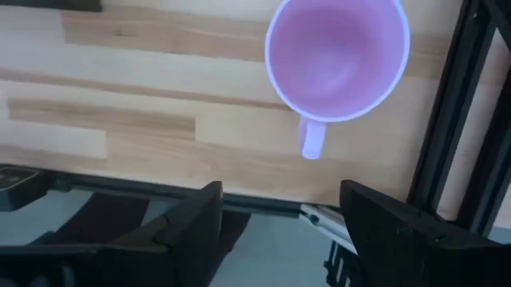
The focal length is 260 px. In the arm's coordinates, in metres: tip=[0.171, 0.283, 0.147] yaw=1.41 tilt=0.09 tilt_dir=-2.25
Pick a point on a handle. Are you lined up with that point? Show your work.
Handle: pixel (313, 128)
Where the gripper would land: (279, 114)
Offset right in the picture ≈ 0.023 m
Offset up in the picture ≈ 0.006 m (as if seen from straight overhead; perspective puts the point's pixel below the landing spot)
Picture right, in the arm's axes = (cos(yaw), sin(yaw)) = (cos(1.41), sin(1.41)) = (0.160, 0.987)
Picture up, in the arm's axes = (-sin(yaw), cos(yaw)) = (-0.987, 0.160)
Move = offset right * picture right + offset up * picture up = 0.023 * (0.160, 0.987) + 0.006 * (-0.987, 0.160) = (-0.002, 0.024) m
Goal = tip + move = (0.171, 0.283) + (-0.002, 0.024) = (0.169, 0.307) m
Length of the move = sqrt((-0.002)^2 + 0.024^2) = 0.024 m
Lined up (within 0.02 m)? 0.024 >= 0.02, so no
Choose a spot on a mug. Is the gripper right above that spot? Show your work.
Mug: pixel (338, 43)
Where the gripper would land: (279, 114)
Offset right in the picture ≈ 0.052 m
Offset up in the picture ≈ 0.067 m
Picture right, in the arm's axes = (cos(yaw), sin(yaw)) = (cos(1.41), sin(1.41)) = (0.160, 0.987)
Picture up, in the arm's axes = (-sin(yaw), cos(yaw)) = (-0.987, 0.160)
Move = offset right * picture right + offset up * picture up = 0.052 * (0.160, 0.987) + 0.067 * (-0.987, 0.160) = (-0.058, 0.062) m
Goal = tip + move = (0.171, 0.283) + (-0.058, 0.062) = (0.113, 0.345) m
Length of the move = sqrt((-0.058)^2 + 0.062^2) = 0.085 m
Lined up (within 0.02 m)? 0.085 >= 0.02, so no
